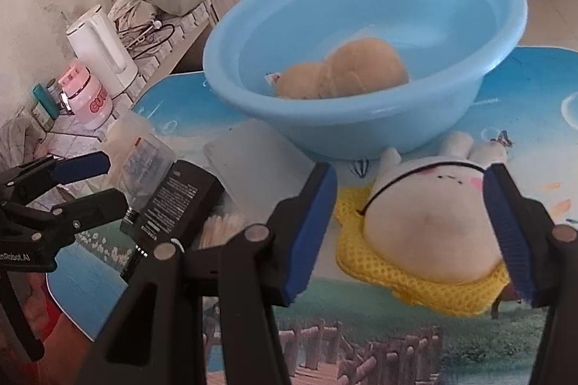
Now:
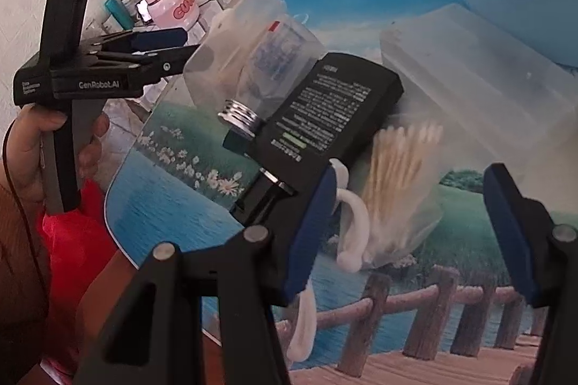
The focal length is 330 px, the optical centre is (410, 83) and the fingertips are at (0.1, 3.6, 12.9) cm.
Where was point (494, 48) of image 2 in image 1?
[278, 155]
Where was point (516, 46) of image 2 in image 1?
[290, 152]
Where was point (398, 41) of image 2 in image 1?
[211, 155]
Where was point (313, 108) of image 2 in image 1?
[165, 203]
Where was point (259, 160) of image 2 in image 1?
[136, 239]
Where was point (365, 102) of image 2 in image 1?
[194, 198]
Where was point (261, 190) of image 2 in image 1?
[136, 260]
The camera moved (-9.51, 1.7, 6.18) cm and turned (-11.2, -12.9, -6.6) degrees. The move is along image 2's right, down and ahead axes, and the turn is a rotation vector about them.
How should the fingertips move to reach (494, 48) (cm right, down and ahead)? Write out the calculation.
Same point in image 1: (278, 155)
Lens distortion: too large to triangulate
Estimated depth: about 17.5 cm
Right of the camera: about 4.6 cm
Down from the camera: about -1.9 cm
Offset = (right, down, depth) - fingertips = (4.6, -1.9, 17.5) - (0.1, 3.6, 12.9) = (4.5, -5.5, 4.6) cm
Between the fingers? no
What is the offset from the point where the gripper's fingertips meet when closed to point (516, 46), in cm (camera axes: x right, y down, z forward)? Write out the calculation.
Same point in image 1: (290, 152)
Lens distortion: too large to triangulate
Estimated depth: about 17.4 cm
Right of the camera: about 5.9 cm
Down from the camera: about -2.1 cm
Offset = (right, down, depth) - fingertips = (5.9, -2.1, 17.4) - (0.1, 3.6, 12.9) = (5.8, -5.7, 4.5) cm
Between the fingers? no
